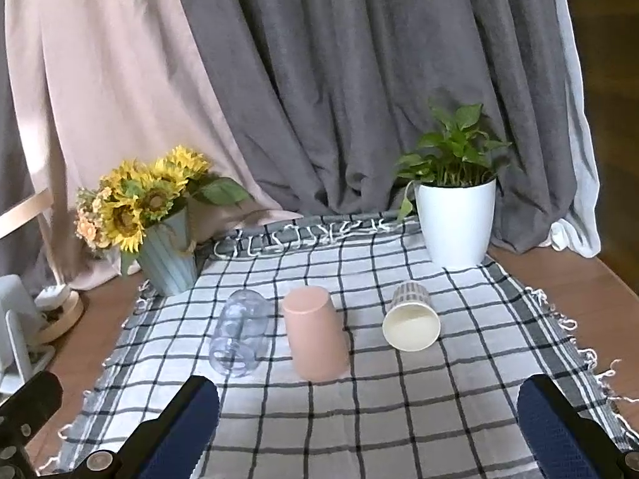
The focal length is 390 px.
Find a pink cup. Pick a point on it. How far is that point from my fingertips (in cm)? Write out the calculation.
Where the fingertips would meet: pixel (370, 376), depth ≈ 12.9 cm
Pink cup: pixel (313, 333), depth ≈ 45.0 cm
Forward = object depth - fingertip depth = 45.0 - 12.9 = 32.1 cm
Right of the fingertips ≈ -6.4 cm
Down from the fingertips ≈ 3.8 cm
Total distance = sqrt(forward^2 + right^2 + down^2) = sqrt(32.1^2 + (-6.4)^2 + 3.8^2) = 33.0 cm
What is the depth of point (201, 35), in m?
0.623
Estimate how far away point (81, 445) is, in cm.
38.7
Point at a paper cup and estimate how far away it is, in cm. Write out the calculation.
Pixel: (411, 317)
Opposite edges: (382, 330), (433, 307)
Size in pixels = sqrt((433 - 382)^2 + (330 - 307)^2) = 56 px
Real size ≈ 7.3 cm
Depth = focal length * real size / size in pixels = 390 * 7.3 / 56 = 50.8 cm
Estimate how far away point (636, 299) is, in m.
0.524
